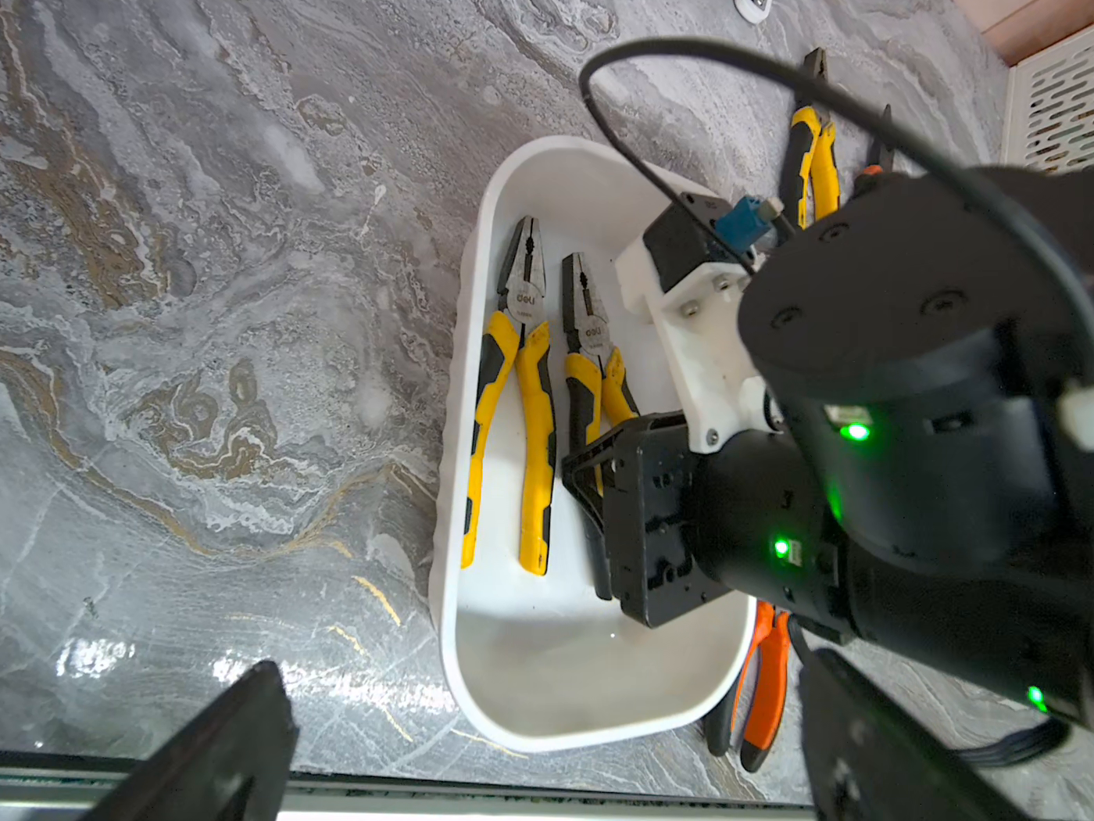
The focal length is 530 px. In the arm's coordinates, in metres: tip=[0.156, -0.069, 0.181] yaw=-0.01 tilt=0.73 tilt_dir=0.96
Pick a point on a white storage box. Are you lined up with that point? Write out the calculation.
White storage box: pixel (560, 673)
Where the gripper would land if lowered vertically: (380, 530)
Offset right in the image ≈ 0.084 m
Offset up in the image ≈ -0.067 m
Image right, in the arm's axes = (cos(yaw), sin(yaw)) = (cos(-0.01), sin(-0.01)) = (1.000, -0.010)
Image up, in the arm's axes = (-sin(yaw), cos(yaw)) = (0.010, 1.000)
Move = offset right × image right + offset up × image up = 0.084 × (1.000, -0.010) + (-0.067) × (0.010, 1.000) = (0.083, -0.068) m
New position = tip + move = (0.156, -0.069) + (0.083, -0.068) = (0.239, -0.137) m
Distance to move = √(0.083² + (-0.068)²) = 0.107 m
Lined up (within 0.02 m)? 0.107 ≥ 0.02, so no
